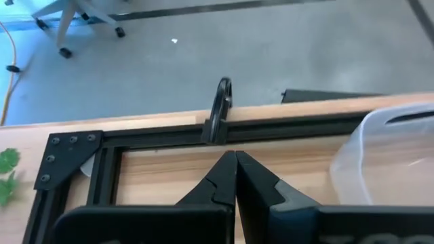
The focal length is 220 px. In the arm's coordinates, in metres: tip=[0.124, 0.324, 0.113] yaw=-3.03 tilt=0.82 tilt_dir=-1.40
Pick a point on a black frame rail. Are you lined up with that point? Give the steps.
Black frame rail: at (271, 129)
Where the gripper would land if it went straight down: (238, 198)
Offset right in the image ≈ 0.039 m
Offset up in the image ≈ 0.069 m
Image right, in the arm's axes = (cos(yaw), sin(yaw)) = (cos(-3.03), sin(-3.03)) = (-0.994, -0.111)
Image up, in the arm's axes = (-sin(yaw), cos(yaw)) = (0.111, -0.994)
Move = offset right × image right + offset up × image up = 0.039 × (-0.994, -0.111) + 0.069 × (0.111, -0.994) = (-0.031, -0.073) m
Target = tip + move = (0.124, 0.324) + (-0.031, -0.073) = (0.093, 0.251) m
Distance to move = √((-0.031)² + (-0.073)²) = 0.079 m
Lined up (within 0.02 m)? 0.079 ≥ 0.02, so no
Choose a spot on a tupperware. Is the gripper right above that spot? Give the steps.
Tupperware: at (387, 159)
Where the gripper would land if it went straight down: (238, 198)
Offset right in the image ≈ 0.155 m
Offset up in the image ≈ 0.035 m
Image right, in the arm's axes = (cos(yaw), sin(yaw)) = (cos(-3.03), sin(-3.03)) = (-0.994, -0.111)
Image up, in the arm's axes = (-sin(yaw), cos(yaw)) = (0.111, -0.994)
Move = offset right × image right + offset up × image up = 0.155 × (-0.994, -0.111) + 0.035 × (0.111, -0.994) = (-0.150, -0.052) m
Target = tip + move = (0.124, 0.324) + (-0.150, -0.052) = (-0.026, 0.272) m
Distance to move = √((-0.150)² + (-0.052)²) = 0.159 m
Lined up (within 0.02 m)? 0.159 ≥ 0.02, so no
